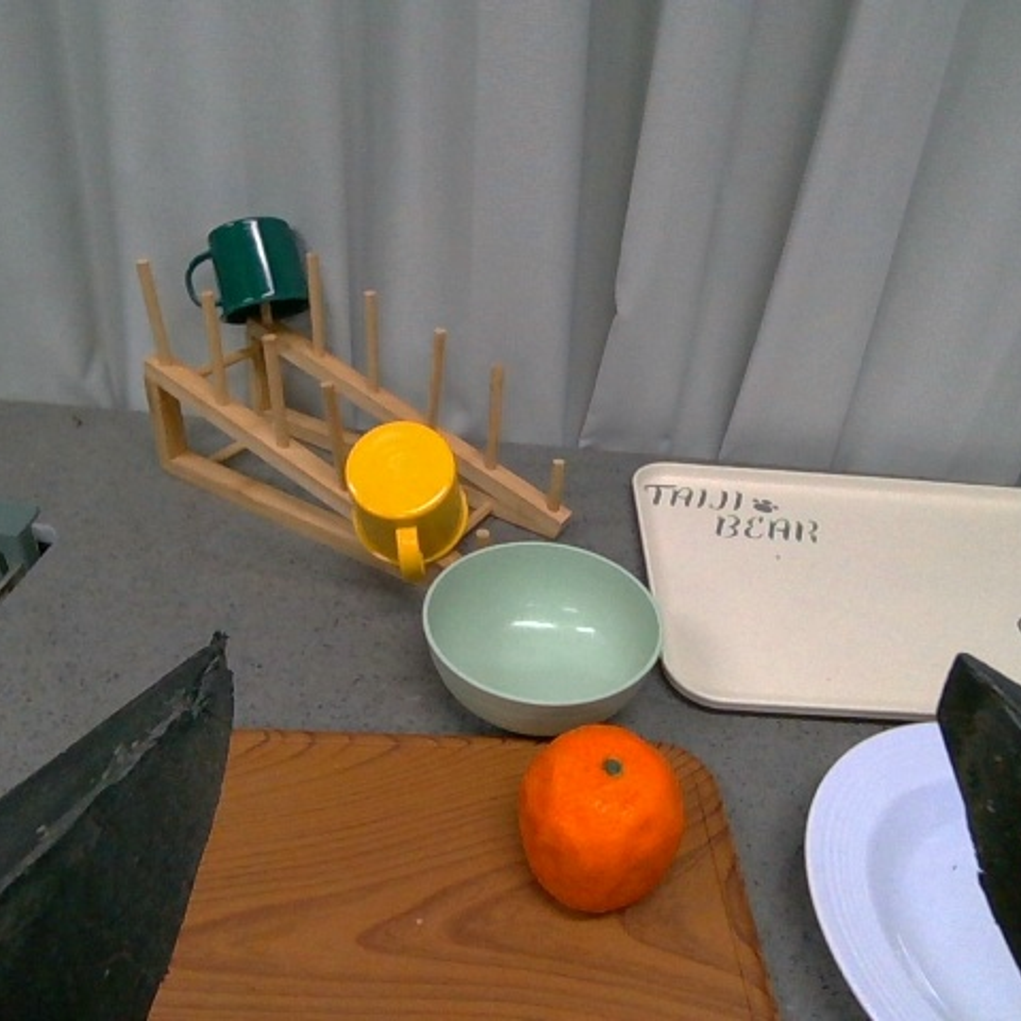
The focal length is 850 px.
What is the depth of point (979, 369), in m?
0.689
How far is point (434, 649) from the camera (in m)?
0.454
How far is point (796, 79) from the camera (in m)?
0.599
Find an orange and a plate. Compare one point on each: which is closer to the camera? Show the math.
Orange: pixel (600, 815), depth: about 35.1 cm
Plate: pixel (883, 875), depth: about 39.8 cm
Comparison: 35.1 < 39.8
Closer: orange
